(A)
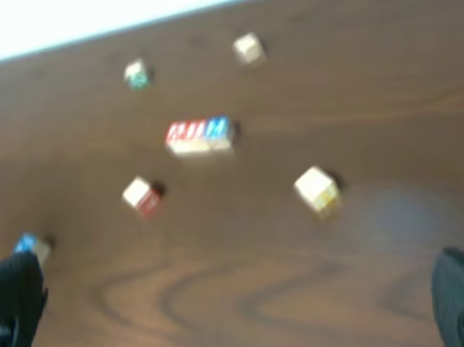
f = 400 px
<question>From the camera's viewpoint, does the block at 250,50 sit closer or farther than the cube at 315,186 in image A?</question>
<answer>farther</answer>
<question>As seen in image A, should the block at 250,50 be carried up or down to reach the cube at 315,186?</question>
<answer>down</answer>
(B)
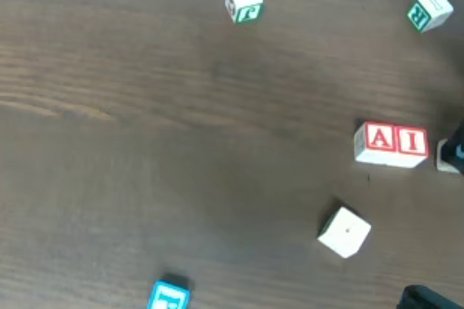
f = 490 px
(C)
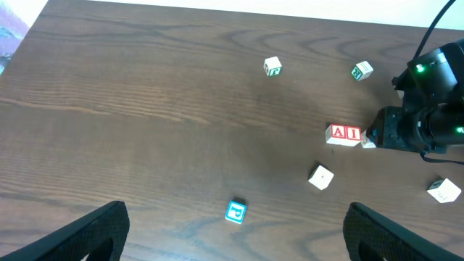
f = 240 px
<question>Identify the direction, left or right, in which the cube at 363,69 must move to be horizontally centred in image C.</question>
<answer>left</answer>
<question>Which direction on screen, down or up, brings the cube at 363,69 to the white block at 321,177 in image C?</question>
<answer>down</answer>
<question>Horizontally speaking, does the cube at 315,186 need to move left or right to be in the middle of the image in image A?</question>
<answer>left</answer>
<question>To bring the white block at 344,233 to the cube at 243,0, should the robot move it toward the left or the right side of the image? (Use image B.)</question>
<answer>left</answer>
